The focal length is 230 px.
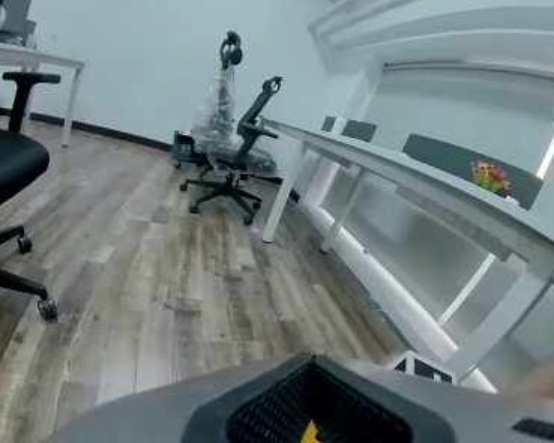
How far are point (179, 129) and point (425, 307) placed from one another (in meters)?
2.96

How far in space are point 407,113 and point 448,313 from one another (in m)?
1.59

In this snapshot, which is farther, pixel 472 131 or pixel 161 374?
pixel 472 131

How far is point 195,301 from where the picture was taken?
83.3 cm

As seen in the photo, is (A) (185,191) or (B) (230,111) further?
(A) (185,191)

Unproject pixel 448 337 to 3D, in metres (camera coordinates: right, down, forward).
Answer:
(0.966, 0.652, 0.972)

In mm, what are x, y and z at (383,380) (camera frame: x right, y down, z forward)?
(37, 57, 64)

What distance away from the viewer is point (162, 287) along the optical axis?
83.0 cm

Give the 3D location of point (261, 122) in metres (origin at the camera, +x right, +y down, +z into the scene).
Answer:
(-0.157, -0.955, 2.143)

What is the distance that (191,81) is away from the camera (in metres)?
2.35

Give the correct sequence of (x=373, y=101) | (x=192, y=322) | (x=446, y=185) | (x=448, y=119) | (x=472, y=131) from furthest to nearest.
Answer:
(x=373, y=101), (x=448, y=119), (x=472, y=131), (x=192, y=322), (x=446, y=185)

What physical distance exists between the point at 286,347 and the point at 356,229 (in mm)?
1434

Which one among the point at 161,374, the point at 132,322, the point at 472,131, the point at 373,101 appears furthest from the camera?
the point at 373,101

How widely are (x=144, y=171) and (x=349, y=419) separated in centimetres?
216.2

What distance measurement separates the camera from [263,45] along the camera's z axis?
7.694ft

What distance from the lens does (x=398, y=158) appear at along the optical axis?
58.4 centimetres

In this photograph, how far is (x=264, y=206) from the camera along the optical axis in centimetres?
215.5

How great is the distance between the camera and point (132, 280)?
803 millimetres

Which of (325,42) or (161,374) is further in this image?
(325,42)

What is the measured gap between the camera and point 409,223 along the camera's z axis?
1465mm

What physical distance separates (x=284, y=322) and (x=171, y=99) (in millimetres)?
2645

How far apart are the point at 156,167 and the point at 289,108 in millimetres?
1666

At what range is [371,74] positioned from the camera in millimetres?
2025
